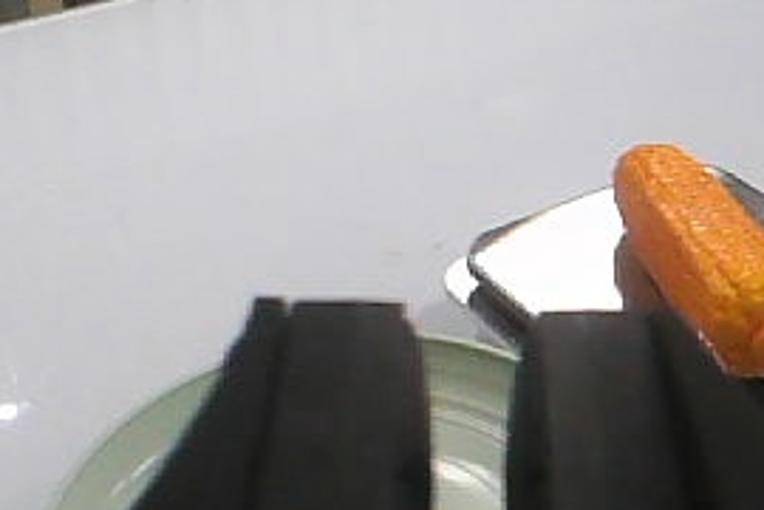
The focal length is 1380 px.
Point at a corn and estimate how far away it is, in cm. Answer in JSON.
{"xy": [711, 259], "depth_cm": 49.4}
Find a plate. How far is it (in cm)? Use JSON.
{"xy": [465, 378], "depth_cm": 52.6}
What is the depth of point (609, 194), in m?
0.610
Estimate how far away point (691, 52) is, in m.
0.834
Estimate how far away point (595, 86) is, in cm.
79.5
